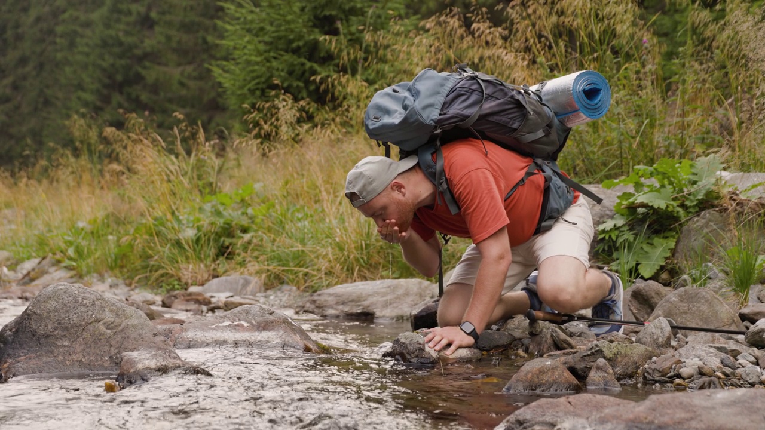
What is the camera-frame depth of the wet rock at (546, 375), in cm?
279.3
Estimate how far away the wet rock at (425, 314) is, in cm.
426.2
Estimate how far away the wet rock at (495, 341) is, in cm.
368.9
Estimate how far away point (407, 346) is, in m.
3.369
